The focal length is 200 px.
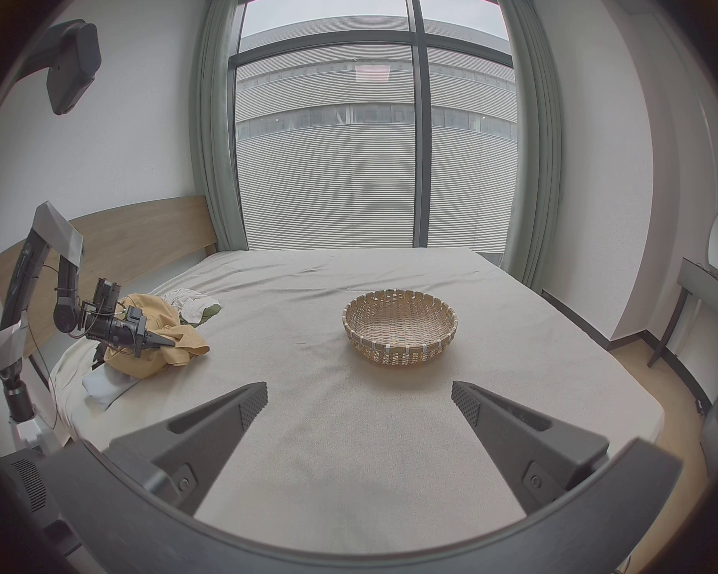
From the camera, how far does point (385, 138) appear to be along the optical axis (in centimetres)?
120.6

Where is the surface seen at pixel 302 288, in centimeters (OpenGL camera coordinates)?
(-22.7, -0.7, -79.3)

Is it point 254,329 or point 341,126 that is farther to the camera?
point 341,126

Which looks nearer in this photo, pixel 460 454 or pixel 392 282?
pixel 460 454

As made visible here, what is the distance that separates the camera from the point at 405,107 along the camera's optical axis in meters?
1.102

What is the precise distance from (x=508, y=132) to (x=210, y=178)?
2186mm

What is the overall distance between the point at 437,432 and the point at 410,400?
3.06 inches

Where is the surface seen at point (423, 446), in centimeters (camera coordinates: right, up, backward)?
(10.0, -24.7, -25.4)

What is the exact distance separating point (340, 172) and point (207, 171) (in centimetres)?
99.9

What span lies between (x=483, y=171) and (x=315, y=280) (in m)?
1.349

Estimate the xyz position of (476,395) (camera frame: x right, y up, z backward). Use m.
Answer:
(0.052, -0.048, -0.075)

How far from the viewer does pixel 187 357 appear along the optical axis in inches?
16.13

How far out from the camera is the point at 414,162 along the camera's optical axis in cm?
127.2

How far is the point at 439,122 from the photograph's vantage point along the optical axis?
1.050m

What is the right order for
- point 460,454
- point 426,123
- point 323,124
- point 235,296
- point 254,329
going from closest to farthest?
point 460,454 → point 254,329 → point 235,296 → point 426,123 → point 323,124

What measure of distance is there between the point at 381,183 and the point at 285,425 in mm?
1460

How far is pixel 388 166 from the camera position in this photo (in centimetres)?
128.9

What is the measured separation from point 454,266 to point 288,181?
4.173 ft

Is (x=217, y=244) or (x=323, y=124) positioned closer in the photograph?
(x=323, y=124)

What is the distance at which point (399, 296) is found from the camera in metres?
0.601

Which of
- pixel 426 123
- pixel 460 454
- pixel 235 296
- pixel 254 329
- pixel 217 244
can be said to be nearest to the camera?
pixel 460 454

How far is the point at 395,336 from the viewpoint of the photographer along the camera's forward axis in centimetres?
52.0

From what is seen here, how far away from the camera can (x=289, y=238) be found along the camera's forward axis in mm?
1504
